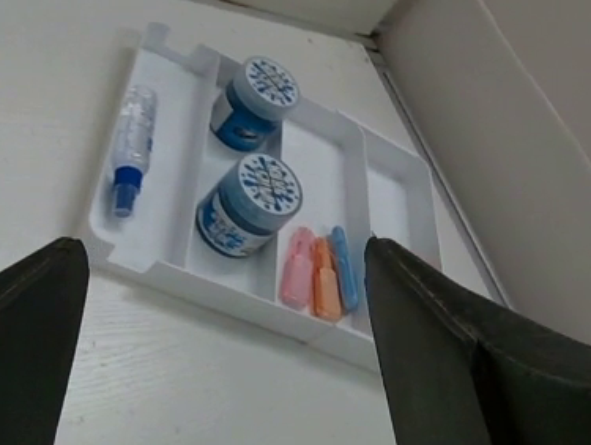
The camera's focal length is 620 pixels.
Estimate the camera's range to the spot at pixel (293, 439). About 18.8 inches
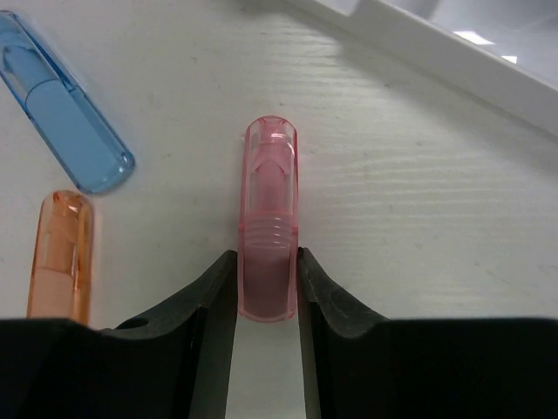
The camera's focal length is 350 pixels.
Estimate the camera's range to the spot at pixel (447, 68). About 5.3 inches
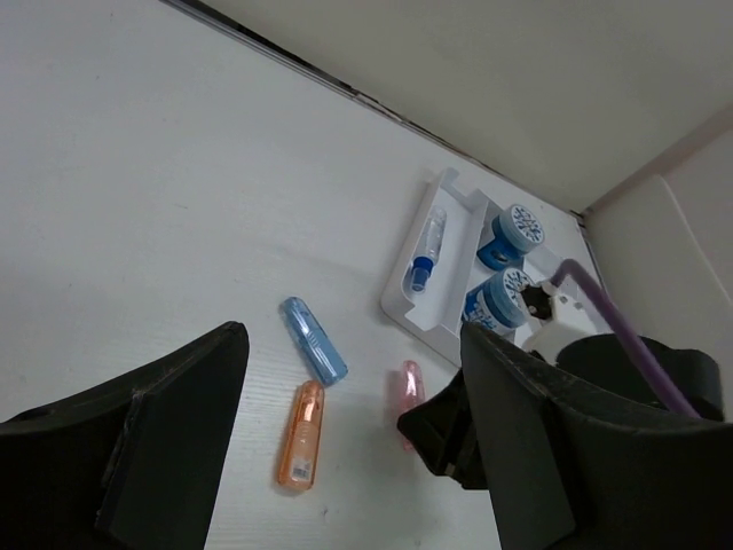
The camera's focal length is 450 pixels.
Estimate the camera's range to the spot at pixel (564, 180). About 33.2 inches
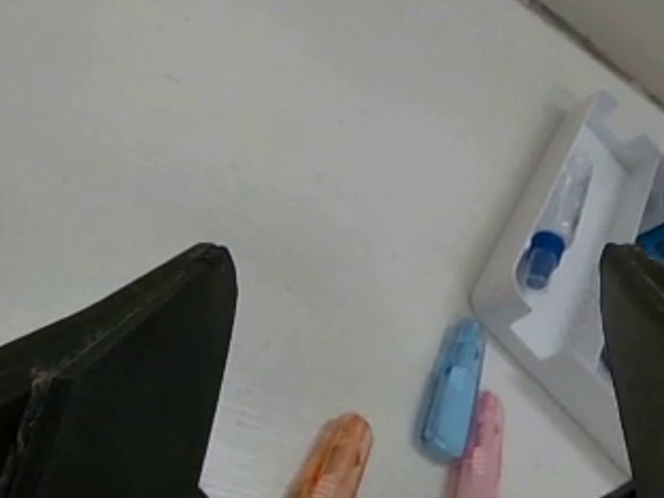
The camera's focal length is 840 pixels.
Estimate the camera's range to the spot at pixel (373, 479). About 16.0 inches
